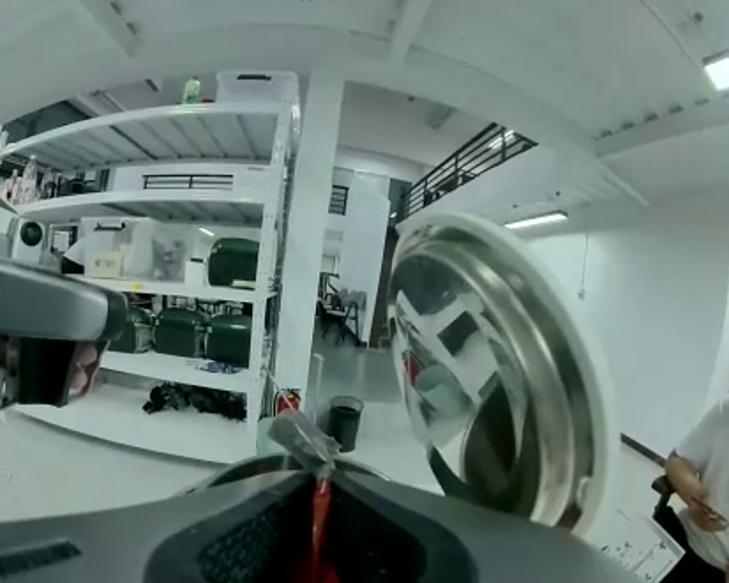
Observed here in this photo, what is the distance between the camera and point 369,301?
3785 millimetres

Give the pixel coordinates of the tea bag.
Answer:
(315,546)

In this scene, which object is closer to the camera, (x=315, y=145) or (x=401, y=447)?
(x=315, y=145)

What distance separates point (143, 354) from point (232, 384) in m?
0.582

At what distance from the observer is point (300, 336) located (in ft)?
5.092

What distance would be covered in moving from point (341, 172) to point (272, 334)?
638.2cm

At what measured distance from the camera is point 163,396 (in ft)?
4.328

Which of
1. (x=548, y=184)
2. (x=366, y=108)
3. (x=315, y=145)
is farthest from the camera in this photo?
(x=366, y=108)

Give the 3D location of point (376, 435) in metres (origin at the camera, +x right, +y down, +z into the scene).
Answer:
(0.124, 1.144, 1.943)

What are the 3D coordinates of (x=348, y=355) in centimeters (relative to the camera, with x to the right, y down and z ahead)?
(-18.9, 79.3, 322.0)

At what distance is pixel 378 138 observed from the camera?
6.163 metres

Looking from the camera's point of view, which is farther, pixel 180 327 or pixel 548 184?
pixel 548 184

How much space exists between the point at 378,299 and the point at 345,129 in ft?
15.004

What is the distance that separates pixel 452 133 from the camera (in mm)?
6259

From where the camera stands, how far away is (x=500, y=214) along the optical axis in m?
4.604

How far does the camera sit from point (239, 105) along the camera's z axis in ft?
3.399

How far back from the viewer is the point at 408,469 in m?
1.624

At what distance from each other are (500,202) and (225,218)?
4023mm
